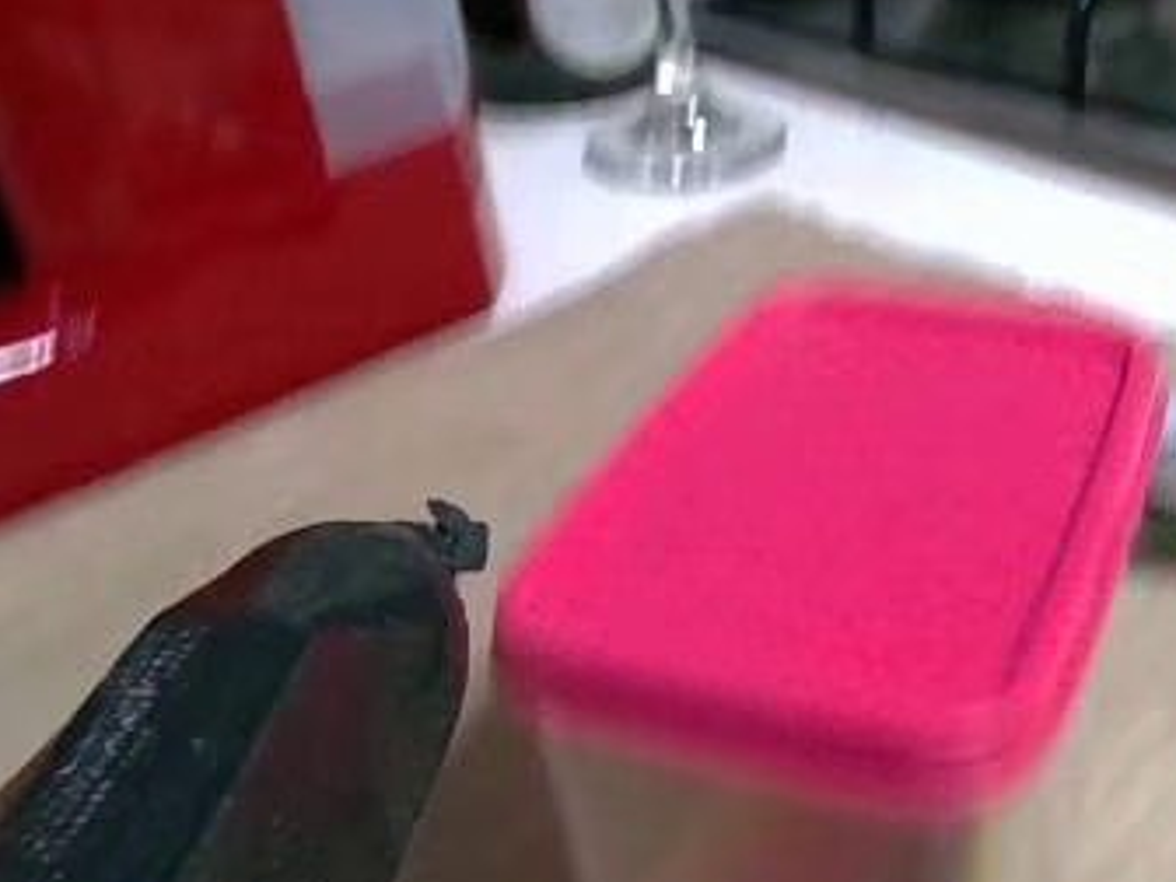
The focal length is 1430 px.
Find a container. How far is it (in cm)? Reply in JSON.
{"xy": [796, 642], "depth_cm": 15.3}
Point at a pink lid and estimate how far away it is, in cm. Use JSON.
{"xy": [834, 579], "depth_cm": 16.2}
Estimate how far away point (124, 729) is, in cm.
6.7
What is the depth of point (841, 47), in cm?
49.4
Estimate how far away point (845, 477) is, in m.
0.179
